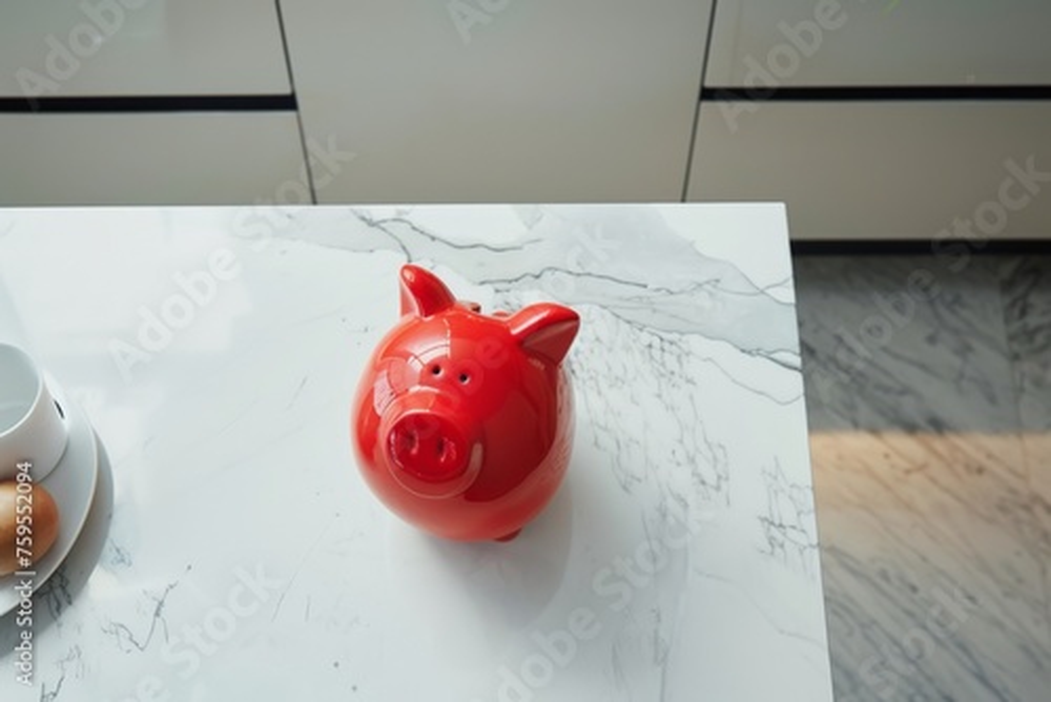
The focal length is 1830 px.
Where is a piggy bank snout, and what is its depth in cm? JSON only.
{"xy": [431, 452], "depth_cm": 103.0}
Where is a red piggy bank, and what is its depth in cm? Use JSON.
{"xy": [465, 413], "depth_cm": 103.4}
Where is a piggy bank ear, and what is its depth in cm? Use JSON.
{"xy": [545, 328], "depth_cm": 106.2}
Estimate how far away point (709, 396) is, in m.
1.22
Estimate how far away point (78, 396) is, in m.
1.21
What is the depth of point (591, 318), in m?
1.25
